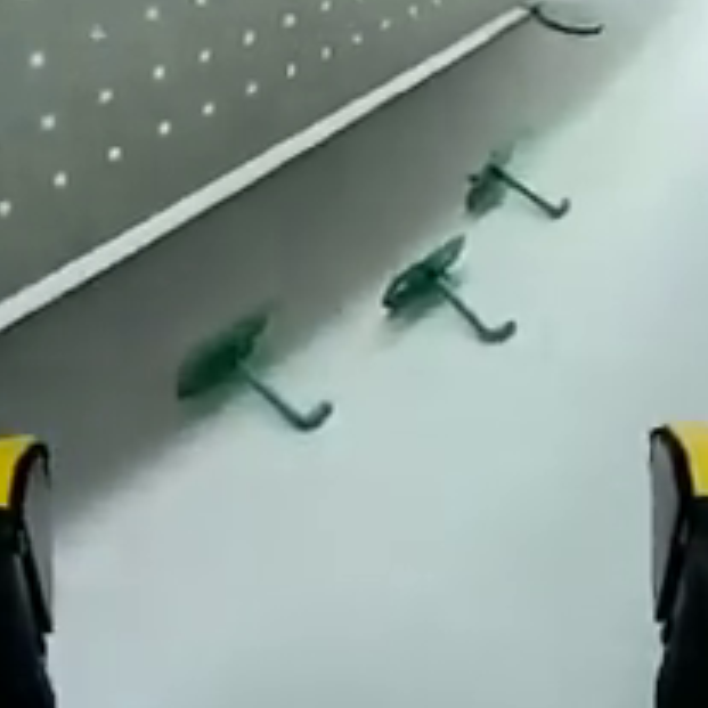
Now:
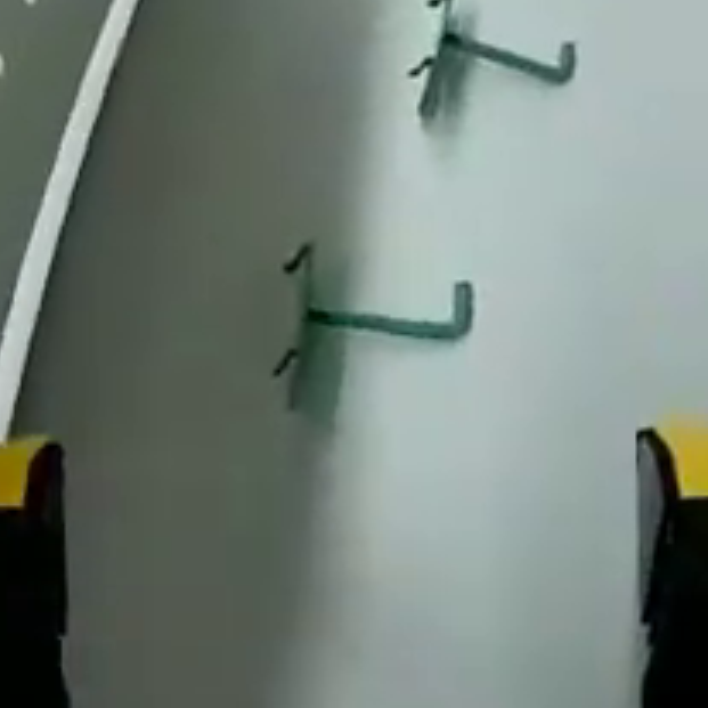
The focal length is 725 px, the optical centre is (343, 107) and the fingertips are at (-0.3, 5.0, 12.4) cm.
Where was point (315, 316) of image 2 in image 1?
[237, 366]
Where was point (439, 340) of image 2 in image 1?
[294, 425]
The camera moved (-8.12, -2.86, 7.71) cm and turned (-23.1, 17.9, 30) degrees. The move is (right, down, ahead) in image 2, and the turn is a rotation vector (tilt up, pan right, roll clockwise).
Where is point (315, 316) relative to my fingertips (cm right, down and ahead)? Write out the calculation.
Match in image 1: (237, 366)
Lens distortion: large, but it mostly cancels out here
With the camera's turn undone = (237, 366) rotated by (23.1, -17.9, -30) degrees = (86, 158)
Parallax in x = 86 − 315 = -229 px
Pixels from centre = 86 − 343 = -257 px
Depth = (focal length × move right − pixels from centre × move ahead) / parallax = (725 × (-8.12) − (-257) × 7.71) / (-229) = (-5887 − (-1981.47)) / (-229) = -3905.53 / (-229) = 17.1 cm
Right of the camera ≈ -0.7 cm
Down from the camera ≈ 5.1 cm
Offset = (right, down, depth) − fingertips = (-0.7, 5.1, 17.1) − (-0.3, 5.0, 12.4) = (-0.4, 0.1, 4.7) cm
Is that point where the fingertips would close? no
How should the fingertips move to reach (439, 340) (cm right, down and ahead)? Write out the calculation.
Match in image 1: (294, 425)
Lens distortion: large, but it mostly cancels out here
With the camera's turn undone = (294, 425) rotated by (23.1, -17.9, -30) degrees = (166, 171)
Parallax in x = 166 − 439 = -273 px
Pixels from centre = 166 − 343 = -177 px
Depth = (focal length × move right − pixels from centre × move ahead) / parallax = (725 × (-8.12) − (-177) × 7.71) / (-273) = (-5887 − (-1364.67)) / (-273) = -4522.33 / (-273) = 16.6 cm
Right of the camera ≈ 2.3 cm
Down from the camera ≈ 5.6 cm
Offset = (right, down, depth) − fingertips = (2.3, 5.6, 16.6) − (-0.3, 5.0, 12.4) = (2.6, 0.6, 4.2) cm
Is that point where the fingertips would close? no
